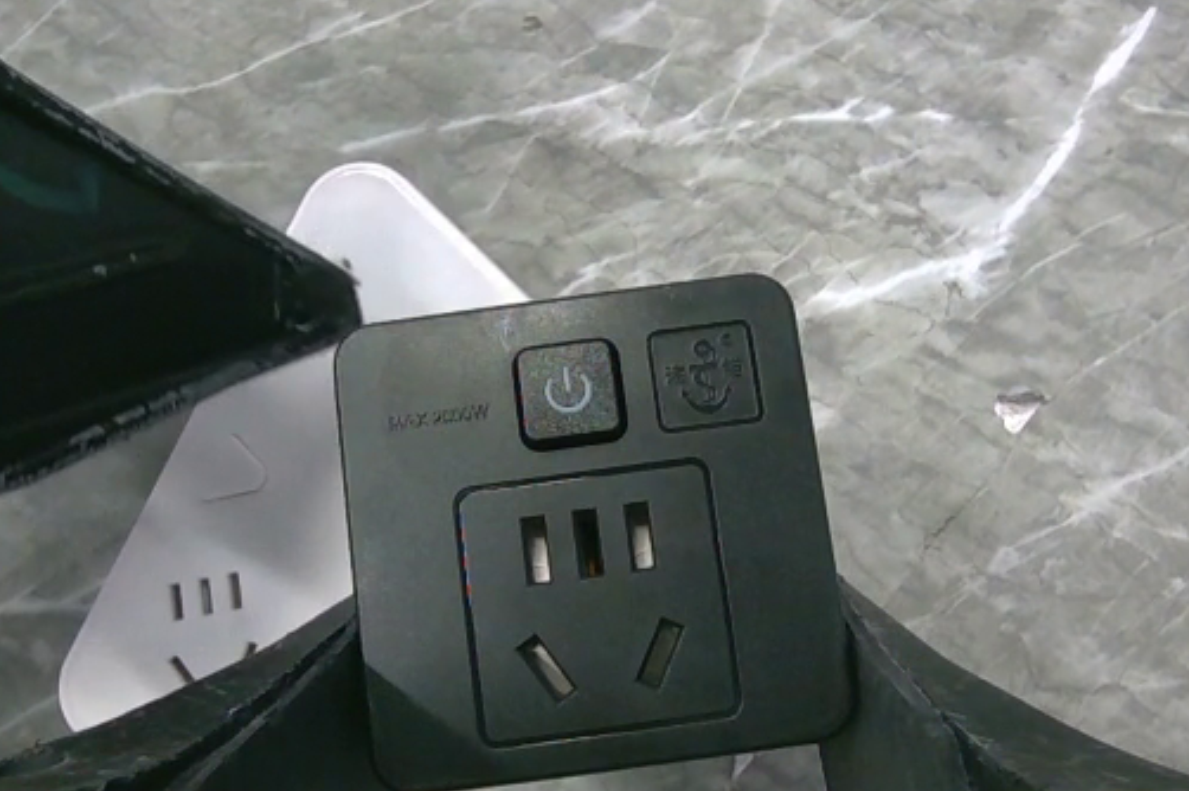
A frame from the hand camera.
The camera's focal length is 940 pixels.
Toward which side of the frame must the black plug adapter be moved to get to the white power strip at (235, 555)? Say left or right.

left

With the white power strip as the destination, does the black plug adapter travel closer to the camera or farther from the camera?

farther

Is the gripper opening of 1.3 inches too narrow to fit around the black plug adapter? (Y/N)

Y

